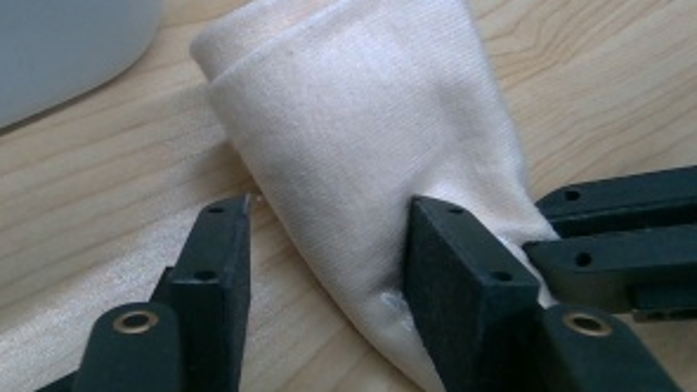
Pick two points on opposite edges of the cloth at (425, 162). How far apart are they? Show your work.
True size ≈ 4.7 cm
Opposite edges: (289, 231), (511, 120)
Size in pixels = √((511 - 289)² + (231 - 120)²) = 248 px
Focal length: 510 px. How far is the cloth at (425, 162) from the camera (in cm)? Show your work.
Distance from the camera = focal length · true size / size in pixels = 510 · 4.7 / 248 = 9.7 cm
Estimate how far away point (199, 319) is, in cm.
7.1
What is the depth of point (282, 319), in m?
0.111
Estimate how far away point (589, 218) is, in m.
0.110
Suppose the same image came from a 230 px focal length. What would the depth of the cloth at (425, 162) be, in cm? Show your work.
Distance from the camera = focal length · true size / size in pixels = 230 · 4.7 / 248 = 4.4 cm
